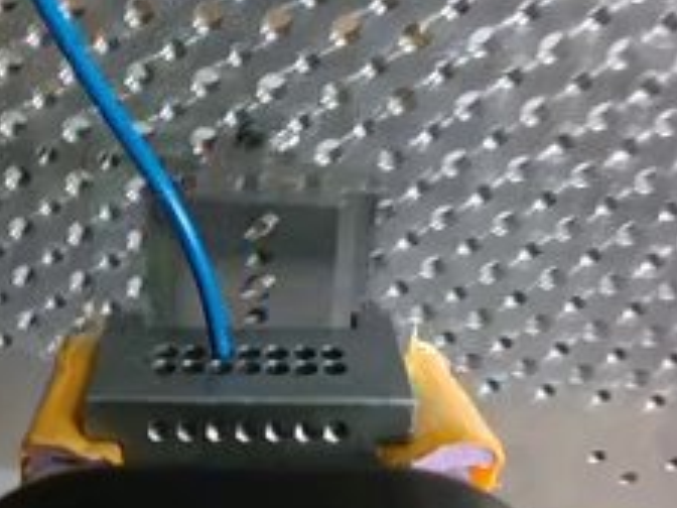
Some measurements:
* **the connector at pixel column 249, row 376 depth estimate:** 0.116 m
* **the bench at pixel column 572, row 155 distance to camera:** 0.294 m
* **the point at column 74, row 442 camera range:** 0.112 m
* **the point at column 340, row 46 minus the point at column 340, row 385 depth:** 0.155 m
* **farther one between the point at column 364, row 13 and the point at column 107, row 270:** the point at column 107, row 270
* **the point at column 563, row 385 camera distance:** 0.348 m
* **the point at column 267, row 65 camera range:** 0.273 m
